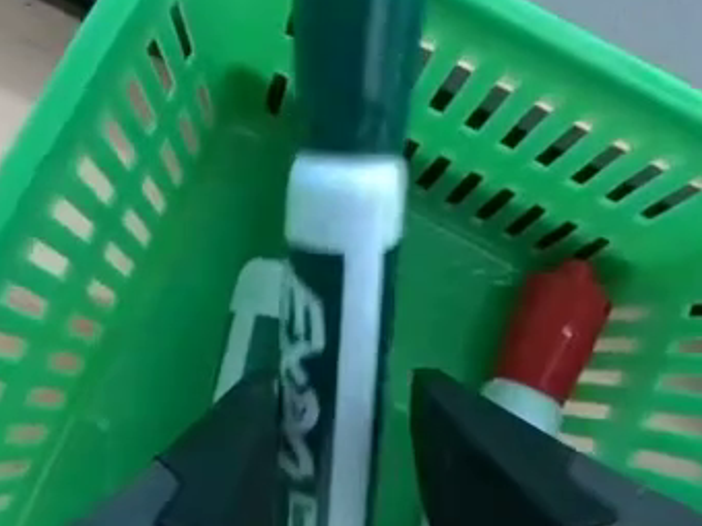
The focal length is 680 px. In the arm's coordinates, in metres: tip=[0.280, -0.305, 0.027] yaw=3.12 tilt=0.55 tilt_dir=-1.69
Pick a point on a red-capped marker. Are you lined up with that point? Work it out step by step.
Red-capped marker: pixel (544, 337)
Spot straight below the gripper: (356, 404)
Error right in the image ≈ 0.040 m
Error up in the image ≈ 0.014 m
Image right, in the arm's axes = (cos(yaw), sin(yaw)) = (cos(3.12), sin(3.12)) = (-1.000, 0.022)
Image up, in the arm's axes = (-sin(yaw), cos(yaw)) = (-0.022, -1.000)
Move = error right * image right + error up * image up = 0.040 * (-1.000, 0.022) + 0.014 * (-0.022, -1.000) = (-0.040, -0.013) m
New position = tip + move = (0.280, -0.305) + (-0.040, -0.013) = (0.240, -0.318) m
Distance to move = sqrt((-0.040)^2 + (-0.013)^2) = 0.042 m
Lined up (within 0.02 m)? 0.042 >= 0.02, so no
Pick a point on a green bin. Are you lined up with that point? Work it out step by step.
Green bin: pixel (48, 316)
Spot straight below the gripper: (356, 404)
Error right in the image ≈ -0.048 m
Error up in the image ≈ 0.014 m
Image right, in the arm's axes = (cos(yaw), sin(yaw)) = (cos(3.12), sin(3.12)) = (-1.000, 0.022)
Image up, in the arm's axes = (-sin(yaw), cos(yaw)) = (-0.022, -1.000)
Move = error right * image right + error up * image up = -0.048 * (-1.000, 0.022) + 0.014 * (-0.022, -1.000) = (0.048, -0.015) m
New position = tip + move = (0.280, -0.305) + (0.048, -0.015) = (0.328, -0.320) m
Distance to move = sqrt(0.048^2 + (-0.015)^2) = 0.050 m
Lined up (within 0.02 m)? 0.050 >= 0.02, so no
